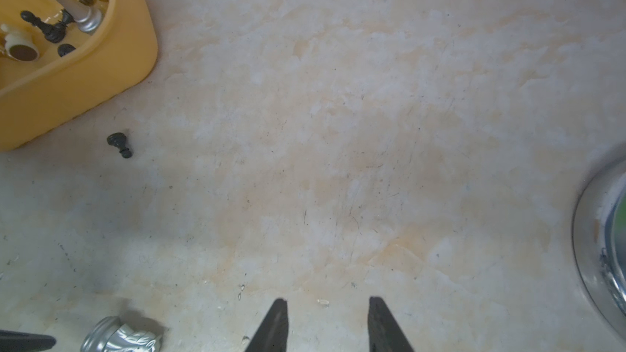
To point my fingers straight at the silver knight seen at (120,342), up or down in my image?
down
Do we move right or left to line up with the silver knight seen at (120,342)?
left
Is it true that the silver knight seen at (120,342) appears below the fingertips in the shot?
yes
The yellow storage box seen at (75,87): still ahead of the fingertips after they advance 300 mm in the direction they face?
no
